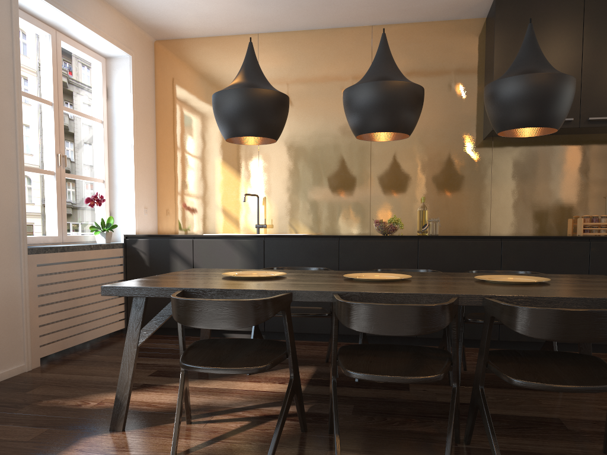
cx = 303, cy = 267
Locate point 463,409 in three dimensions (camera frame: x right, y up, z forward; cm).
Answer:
(84, -75, 273)

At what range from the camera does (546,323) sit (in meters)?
1.81

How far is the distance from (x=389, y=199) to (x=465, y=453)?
9.85 ft

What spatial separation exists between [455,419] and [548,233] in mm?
2971

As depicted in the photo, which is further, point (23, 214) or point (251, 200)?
point (251, 200)

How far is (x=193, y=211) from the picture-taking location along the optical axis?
5213 millimetres

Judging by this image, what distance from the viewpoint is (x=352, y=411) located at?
271 centimetres

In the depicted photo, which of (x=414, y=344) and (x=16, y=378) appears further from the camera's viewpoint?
(x=414, y=344)

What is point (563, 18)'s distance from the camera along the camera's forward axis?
159 inches

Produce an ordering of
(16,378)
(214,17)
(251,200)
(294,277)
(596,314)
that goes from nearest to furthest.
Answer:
(596,314)
(294,277)
(16,378)
(214,17)
(251,200)

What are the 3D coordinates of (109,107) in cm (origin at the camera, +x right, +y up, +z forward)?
(-177, 146, 479)

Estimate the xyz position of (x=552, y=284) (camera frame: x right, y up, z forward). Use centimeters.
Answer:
(119, -8, 251)

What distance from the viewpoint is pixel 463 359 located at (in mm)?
3370

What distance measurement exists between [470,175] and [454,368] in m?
2.98

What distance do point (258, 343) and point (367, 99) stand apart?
4.17 ft

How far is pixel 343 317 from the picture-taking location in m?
1.99

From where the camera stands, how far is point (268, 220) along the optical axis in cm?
508

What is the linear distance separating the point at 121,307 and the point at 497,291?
342 cm

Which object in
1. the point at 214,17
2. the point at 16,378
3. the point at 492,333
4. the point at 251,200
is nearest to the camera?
the point at 16,378

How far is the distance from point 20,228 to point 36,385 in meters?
1.01

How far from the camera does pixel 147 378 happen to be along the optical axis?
330cm

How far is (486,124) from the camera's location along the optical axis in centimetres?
446

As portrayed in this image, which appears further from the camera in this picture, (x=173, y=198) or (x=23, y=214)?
(x=173, y=198)
